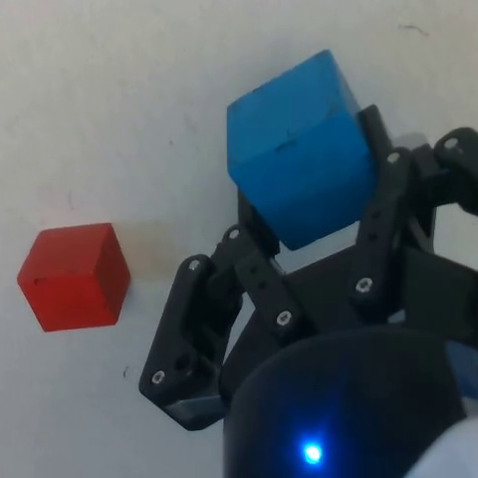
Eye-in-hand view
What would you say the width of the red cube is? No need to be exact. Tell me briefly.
Approximately 7 centimetres.

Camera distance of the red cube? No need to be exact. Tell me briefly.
About 37 centimetres.

